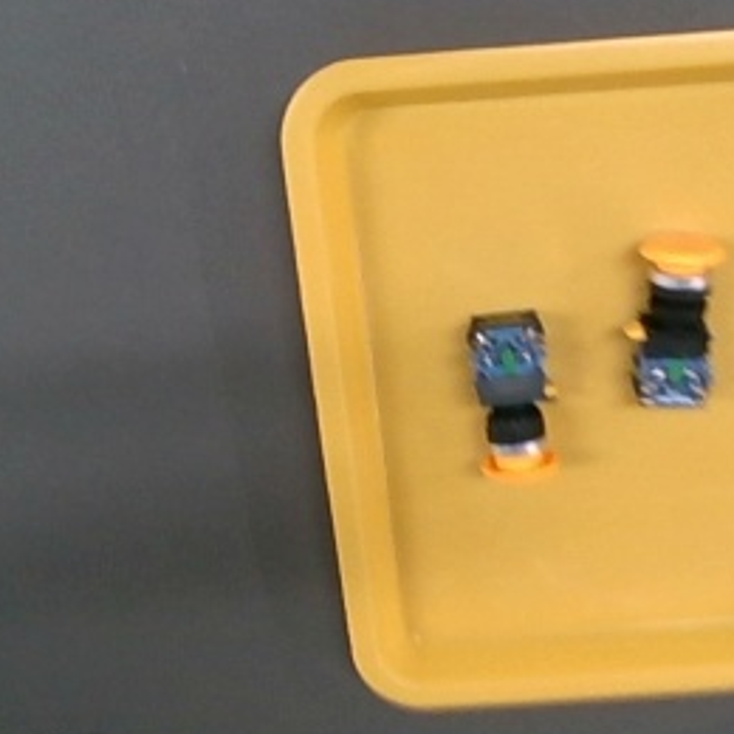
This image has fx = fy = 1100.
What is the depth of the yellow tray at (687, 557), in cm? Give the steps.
Real size ≈ 33.5 cm
Edges: (575, 42), (624, 696)
Size in the image = √((624 - 575)² + (696 - 42)²) = 656 px
Distance = focal length · real size / size in the image = 1100 · 33.5 / 656 = 56.2 cm
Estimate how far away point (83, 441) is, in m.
0.57
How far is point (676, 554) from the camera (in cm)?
58.3
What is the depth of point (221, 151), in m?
0.52
